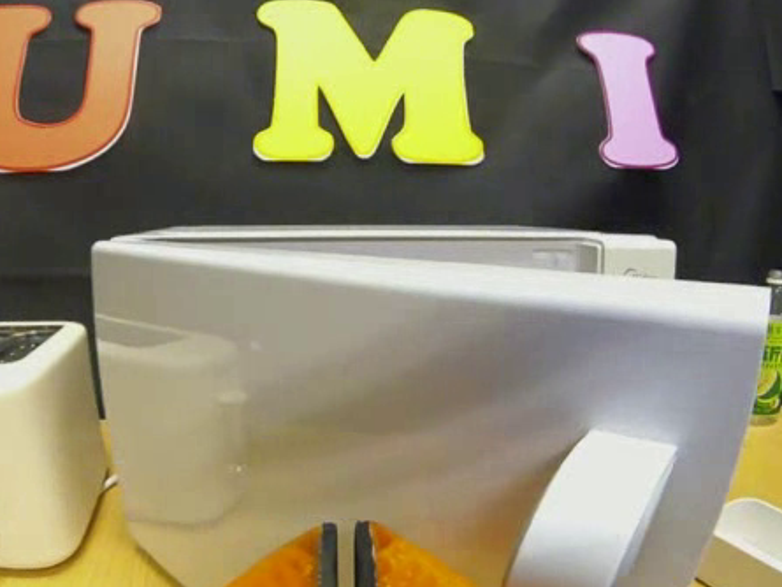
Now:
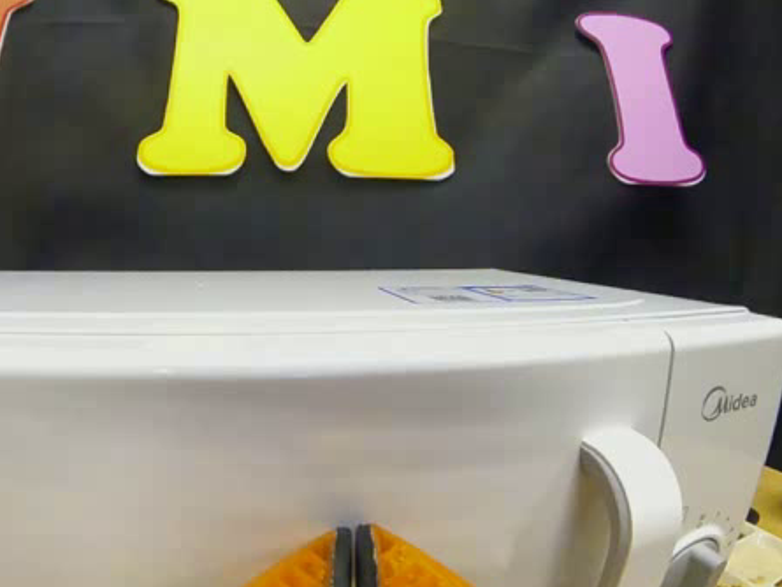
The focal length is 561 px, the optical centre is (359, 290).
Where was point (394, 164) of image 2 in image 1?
[440, 153]
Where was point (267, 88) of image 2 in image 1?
[346, 96]
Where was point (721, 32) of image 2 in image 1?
[700, 40]
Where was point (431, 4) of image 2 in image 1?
[465, 29]
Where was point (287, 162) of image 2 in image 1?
[363, 152]
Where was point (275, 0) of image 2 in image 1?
[348, 26]
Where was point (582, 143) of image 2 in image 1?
[579, 136]
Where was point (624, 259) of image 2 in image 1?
[616, 226]
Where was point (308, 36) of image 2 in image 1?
[374, 55]
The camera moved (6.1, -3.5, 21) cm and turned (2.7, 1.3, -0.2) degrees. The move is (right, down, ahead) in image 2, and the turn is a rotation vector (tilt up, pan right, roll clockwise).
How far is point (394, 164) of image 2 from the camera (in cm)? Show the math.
Match in image 1: (440, 153)
Lens distortion: too large to triangulate
Depth by eye ≈ 57.1 cm
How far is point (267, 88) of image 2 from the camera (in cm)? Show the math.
Match in image 1: (346, 96)
Lens distortion: too large to triangulate
Depth by eye ≈ 53.9 cm
